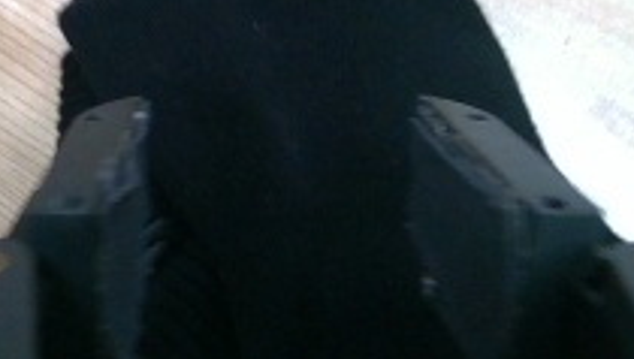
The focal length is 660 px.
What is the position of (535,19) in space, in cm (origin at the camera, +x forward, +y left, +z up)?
(15.8, -5.0, 3.8)

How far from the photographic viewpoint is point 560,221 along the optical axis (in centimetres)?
7.5

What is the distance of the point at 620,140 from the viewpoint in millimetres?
158

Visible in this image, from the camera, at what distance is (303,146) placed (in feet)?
0.441

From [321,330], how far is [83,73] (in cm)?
7.6

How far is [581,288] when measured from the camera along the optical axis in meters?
0.076

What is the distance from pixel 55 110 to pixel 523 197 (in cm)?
11.4

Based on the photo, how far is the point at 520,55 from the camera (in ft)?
0.517

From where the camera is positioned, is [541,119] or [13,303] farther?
[541,119]

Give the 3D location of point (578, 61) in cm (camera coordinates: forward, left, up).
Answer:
(15.8, -5.9, 2.7)

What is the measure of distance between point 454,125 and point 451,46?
0.177 ft

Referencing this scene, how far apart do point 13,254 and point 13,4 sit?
0.108 m

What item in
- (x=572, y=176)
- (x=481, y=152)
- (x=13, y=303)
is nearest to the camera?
(x=13, y=303)

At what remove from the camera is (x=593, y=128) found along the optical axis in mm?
158

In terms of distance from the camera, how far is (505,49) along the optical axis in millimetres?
156

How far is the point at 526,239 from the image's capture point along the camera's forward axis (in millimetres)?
76

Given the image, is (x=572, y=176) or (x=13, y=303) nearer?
(x=13, y=303)

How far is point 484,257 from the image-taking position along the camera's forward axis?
3.24 inches

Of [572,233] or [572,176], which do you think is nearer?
[572,233]

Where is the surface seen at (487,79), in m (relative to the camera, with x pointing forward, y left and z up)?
(0.146, -0.036, 0.022)

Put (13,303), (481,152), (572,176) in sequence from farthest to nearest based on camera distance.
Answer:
(572,176), (481,152), (13,303)

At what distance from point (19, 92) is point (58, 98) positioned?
10mm
